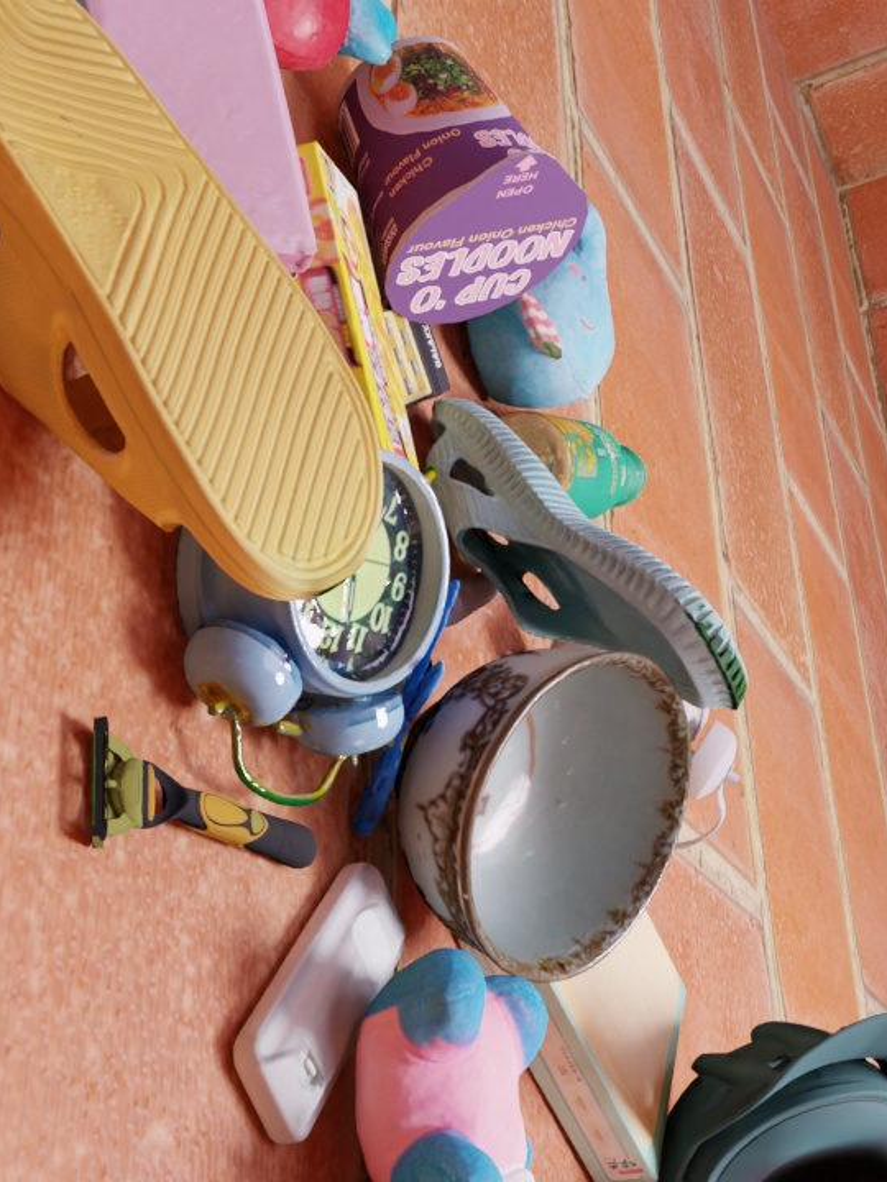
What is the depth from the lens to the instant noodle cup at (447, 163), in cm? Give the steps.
Opposite edges: (355, 70), (542, 281)
True size across the view: about 15.7 cm
Apparent size = sqrt((542 - 355)^2 + (281 - 70)^2) = 282 px
Focal length: about 1510 px
Distance = focal length * true size / apparent size = 1510 * 15.7 / 282 = 84.1 cm
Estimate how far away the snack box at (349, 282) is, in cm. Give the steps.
Opposite edges: (312, 142), (384, 448)
True size across the view: about 14.9 cm
Apparent size = sqrt((384 - 312)^2 + (448 - 142)^2) = 314 px
Distance = focal length * true size / apparent size = 1510 * 14.9 / 314 = 71.7 cm
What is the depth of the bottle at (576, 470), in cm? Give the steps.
Opposite edges: (511, 410), (602, 515)
True size across the view: about 9.3 cm
Apparent size = sqrt((602 - 511)^2 + (515 - 410)^2) = 139 px
Distance = focal length * true size / apparent size = 1510 * 9.3 / 139 = 101.0 cm
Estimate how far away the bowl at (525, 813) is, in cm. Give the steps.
Opposite edges: (544, 648), (542, 982)
True size across the view: about 16.0 cm
Apparent size = sqrt((544 - 542)^2 + (982 - 648)^2) = 334 px
Distance = focal length * true size / apparent size = 1510 * 16.0 / 334 = 72.3 cm
